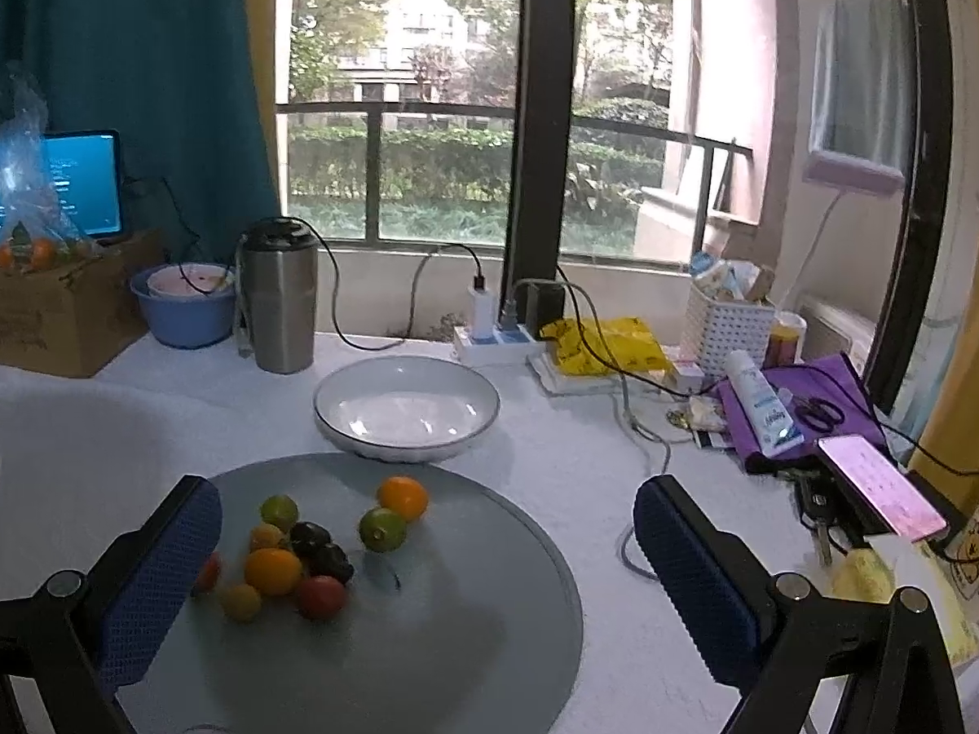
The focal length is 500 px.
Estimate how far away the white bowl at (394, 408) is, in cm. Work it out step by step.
Actual size: about 17.4 cm
Edges: (315, 409), (499, 409)
Size in pixels = 499 - 315 = 184 px
Distance from the camera = focal length * actual size / size in pixels = 500 * 17.4 / 184 = 47.3 cm
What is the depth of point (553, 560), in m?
0.32
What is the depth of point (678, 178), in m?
2.00
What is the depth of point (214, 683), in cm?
21.1
